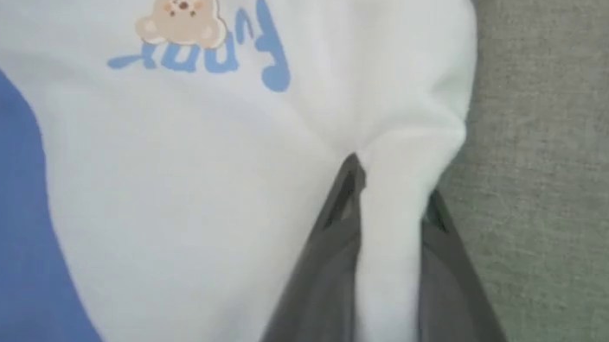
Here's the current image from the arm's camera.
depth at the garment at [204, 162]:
13 centimetres
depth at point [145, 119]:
14 centimetres
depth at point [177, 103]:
14 centimetres
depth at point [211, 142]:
13 centimetres
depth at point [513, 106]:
10 centimetres
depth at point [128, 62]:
14 centimetres
